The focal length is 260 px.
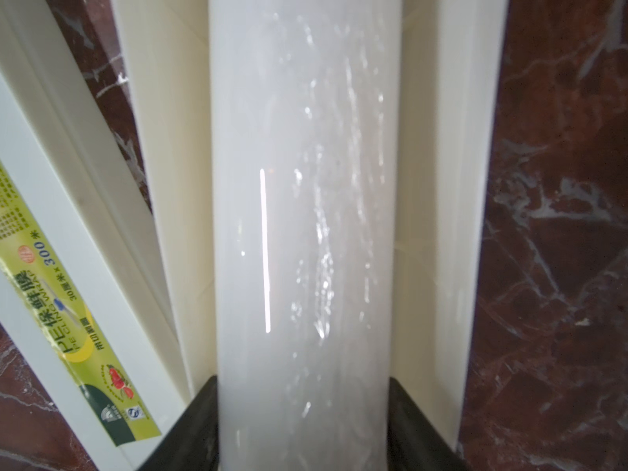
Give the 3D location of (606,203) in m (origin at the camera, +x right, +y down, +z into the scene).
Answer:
(0.134, -0.013, 0.129)

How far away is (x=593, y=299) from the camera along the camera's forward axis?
0.463ft

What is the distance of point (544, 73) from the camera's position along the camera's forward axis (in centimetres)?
11.6

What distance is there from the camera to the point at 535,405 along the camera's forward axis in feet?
0.523

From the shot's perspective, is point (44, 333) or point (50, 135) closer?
point (50, 135)

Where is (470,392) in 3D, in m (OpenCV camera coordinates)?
(0.091, 0.085, 0.159)

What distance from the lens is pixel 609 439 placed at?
6.42 inches

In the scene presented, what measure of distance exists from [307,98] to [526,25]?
0.368 ft

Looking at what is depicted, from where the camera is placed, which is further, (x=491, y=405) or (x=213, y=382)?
(x=491, y=405)

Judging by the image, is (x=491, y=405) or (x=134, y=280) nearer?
(x=134, y=280)

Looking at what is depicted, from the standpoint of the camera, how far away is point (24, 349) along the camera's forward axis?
125mm

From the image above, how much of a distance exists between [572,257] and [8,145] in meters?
0.254

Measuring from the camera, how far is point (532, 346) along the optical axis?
15.0cm

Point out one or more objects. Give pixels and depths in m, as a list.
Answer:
- yellow-green label [13, 228]: 0.109 m

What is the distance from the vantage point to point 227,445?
7.3 cm

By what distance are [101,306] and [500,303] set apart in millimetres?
197

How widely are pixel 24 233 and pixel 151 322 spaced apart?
65 mm

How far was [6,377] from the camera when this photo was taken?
0.172 m
